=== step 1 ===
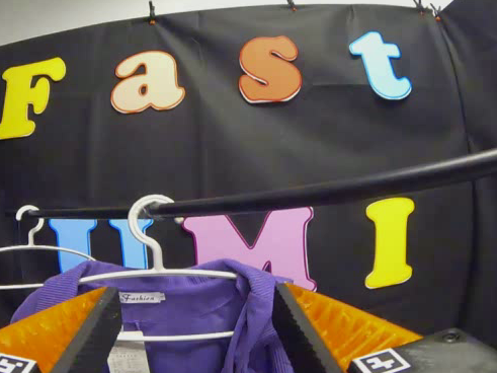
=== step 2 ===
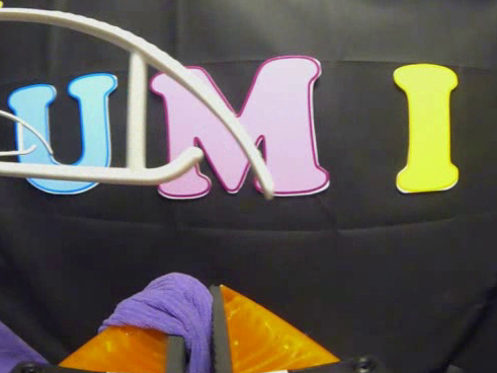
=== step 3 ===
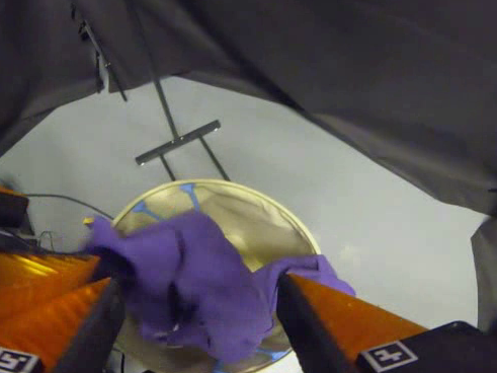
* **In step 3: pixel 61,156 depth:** 110 centimetres.
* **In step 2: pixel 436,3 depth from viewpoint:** 53 centimetres.
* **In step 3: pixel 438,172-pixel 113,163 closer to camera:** Pixel 438,172.
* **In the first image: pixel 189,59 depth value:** 90 centimetres.
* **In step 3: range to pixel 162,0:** 75 centimetres.
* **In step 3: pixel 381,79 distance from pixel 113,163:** 87 centimetres.
